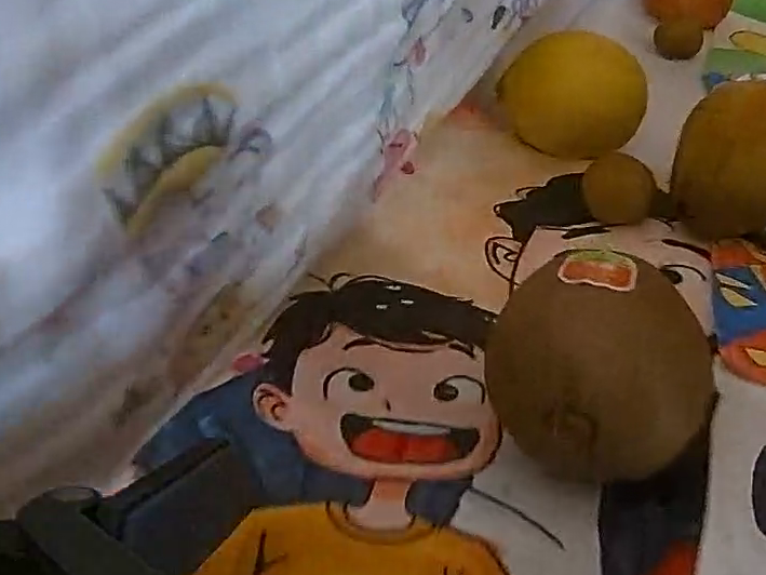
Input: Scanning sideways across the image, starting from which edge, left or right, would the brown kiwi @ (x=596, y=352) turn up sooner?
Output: right
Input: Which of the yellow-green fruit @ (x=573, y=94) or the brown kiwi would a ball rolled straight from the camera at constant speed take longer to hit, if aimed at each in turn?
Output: the yellow-green fruit
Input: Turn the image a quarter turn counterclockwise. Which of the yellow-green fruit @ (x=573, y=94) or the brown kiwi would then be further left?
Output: the yellow-green fruit
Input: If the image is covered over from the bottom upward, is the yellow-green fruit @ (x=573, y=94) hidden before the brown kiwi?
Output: no
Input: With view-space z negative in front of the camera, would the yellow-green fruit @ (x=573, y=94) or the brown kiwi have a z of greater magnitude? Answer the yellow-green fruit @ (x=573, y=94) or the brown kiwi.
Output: the yellow-green fruit
